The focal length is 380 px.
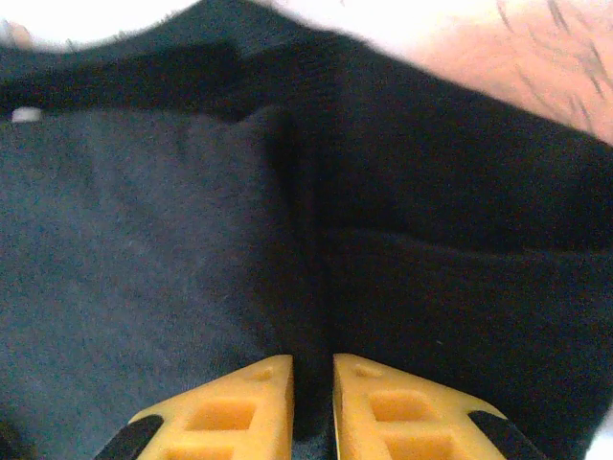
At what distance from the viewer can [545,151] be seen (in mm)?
66

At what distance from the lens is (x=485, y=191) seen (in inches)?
2.85

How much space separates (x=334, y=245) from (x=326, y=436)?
48 mm

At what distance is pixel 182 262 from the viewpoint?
9.9 cm

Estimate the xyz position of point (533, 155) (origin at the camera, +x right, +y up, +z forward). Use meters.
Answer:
(0.040, 0.013, 0.067)

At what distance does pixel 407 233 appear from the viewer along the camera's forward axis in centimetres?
8.0

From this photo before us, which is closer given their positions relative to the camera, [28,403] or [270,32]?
[270,32]

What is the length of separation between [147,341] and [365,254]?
7.3cm

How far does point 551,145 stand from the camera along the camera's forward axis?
0.213 feet

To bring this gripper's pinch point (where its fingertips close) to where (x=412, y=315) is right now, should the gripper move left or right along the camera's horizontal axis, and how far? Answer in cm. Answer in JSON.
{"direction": "right", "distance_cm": 2.2}

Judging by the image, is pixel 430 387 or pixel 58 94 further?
pixel 58 94

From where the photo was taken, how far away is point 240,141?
8.7cm

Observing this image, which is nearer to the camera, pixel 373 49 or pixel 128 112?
pixel 373 49

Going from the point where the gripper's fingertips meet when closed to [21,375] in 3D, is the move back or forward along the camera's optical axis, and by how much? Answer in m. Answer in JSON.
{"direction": "forward", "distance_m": 0.046}

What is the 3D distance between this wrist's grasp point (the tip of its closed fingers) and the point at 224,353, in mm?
24

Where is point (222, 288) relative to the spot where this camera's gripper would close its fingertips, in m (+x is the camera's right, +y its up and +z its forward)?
(-0.023, 0.021, 0.001)

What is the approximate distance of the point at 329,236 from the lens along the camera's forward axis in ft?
0.285

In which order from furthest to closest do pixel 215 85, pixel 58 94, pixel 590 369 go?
pixel 58 94 → pixel 215 85 → pixel 590 369

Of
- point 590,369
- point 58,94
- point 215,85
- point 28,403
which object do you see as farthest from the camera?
point 28,403

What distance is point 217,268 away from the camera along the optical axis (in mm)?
94

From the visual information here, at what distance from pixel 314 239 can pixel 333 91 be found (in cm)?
3.3

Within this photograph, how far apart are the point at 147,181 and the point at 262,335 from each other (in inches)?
2.03

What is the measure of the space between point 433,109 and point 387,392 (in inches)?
2.16

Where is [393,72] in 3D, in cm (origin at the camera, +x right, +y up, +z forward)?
(1.6, 3.1, 7.3)

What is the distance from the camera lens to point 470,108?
0.069 metres

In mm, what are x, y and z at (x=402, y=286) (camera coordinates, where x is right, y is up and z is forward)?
(21, -12, 82)

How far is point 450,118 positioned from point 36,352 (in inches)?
6.10
